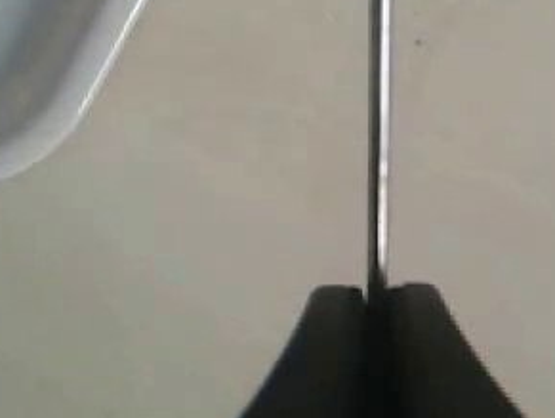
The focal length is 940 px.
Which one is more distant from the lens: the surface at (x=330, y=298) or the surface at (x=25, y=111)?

the surface at (x=25, y=111)

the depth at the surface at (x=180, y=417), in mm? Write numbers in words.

two hundred four millimetres

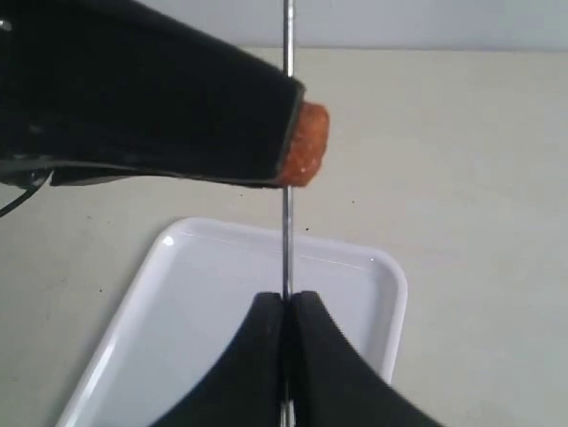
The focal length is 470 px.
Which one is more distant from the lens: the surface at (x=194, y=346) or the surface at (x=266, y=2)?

the surface at (x=266, y=2)

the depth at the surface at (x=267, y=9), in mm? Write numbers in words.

four hundred forty-two millimetres

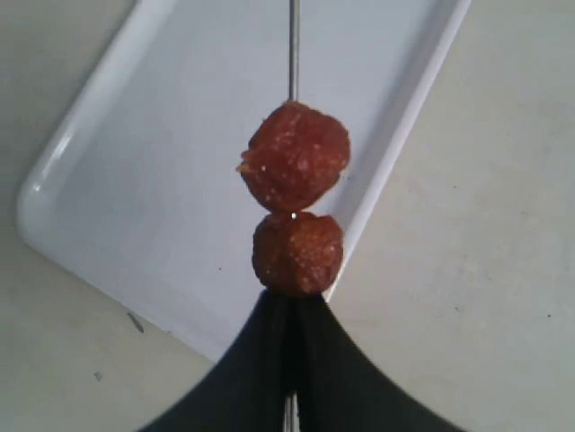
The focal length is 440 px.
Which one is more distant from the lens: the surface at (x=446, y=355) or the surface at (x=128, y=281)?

the surface at (x=128, y=281)

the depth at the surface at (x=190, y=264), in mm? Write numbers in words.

two hundred thirty-four millimetres

